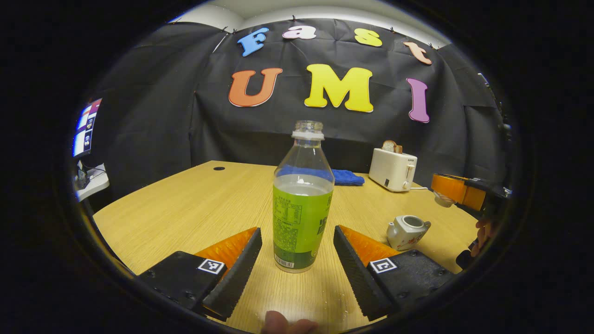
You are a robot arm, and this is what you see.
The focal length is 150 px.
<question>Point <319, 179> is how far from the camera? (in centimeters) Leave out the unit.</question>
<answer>12.0</answer>
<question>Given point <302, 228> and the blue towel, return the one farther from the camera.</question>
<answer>blue towel</answer>
